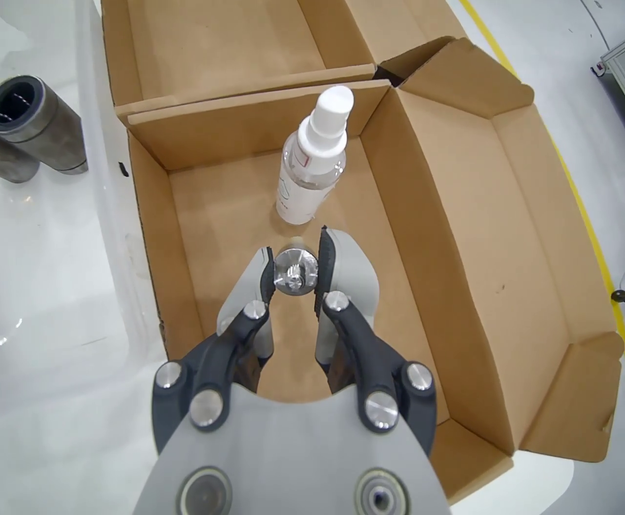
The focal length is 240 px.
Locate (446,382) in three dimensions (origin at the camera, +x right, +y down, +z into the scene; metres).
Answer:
(0.141, 0.131, 0.223)

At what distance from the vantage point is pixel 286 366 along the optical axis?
0.210m

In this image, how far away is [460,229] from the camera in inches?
7.40

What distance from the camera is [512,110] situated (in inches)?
11.30

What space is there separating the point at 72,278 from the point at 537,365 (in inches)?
17.33

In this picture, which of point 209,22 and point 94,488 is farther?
point 209,22

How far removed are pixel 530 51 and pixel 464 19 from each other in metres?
0.579

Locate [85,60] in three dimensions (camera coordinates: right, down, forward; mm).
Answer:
(-137, -119, 130)

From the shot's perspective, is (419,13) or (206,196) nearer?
(206,196)

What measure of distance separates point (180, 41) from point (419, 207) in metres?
0.312

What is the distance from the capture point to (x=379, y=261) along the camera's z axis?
23.9 cm

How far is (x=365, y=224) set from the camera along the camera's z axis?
0.797ft

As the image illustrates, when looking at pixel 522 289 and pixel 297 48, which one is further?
pixel 297 48

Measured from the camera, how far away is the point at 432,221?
0.643ft

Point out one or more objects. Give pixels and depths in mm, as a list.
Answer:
- bottle [313, 161]: 124 mm

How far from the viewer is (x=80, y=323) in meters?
0.194

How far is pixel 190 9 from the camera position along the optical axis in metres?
0.250

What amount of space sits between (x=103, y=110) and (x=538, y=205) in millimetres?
459
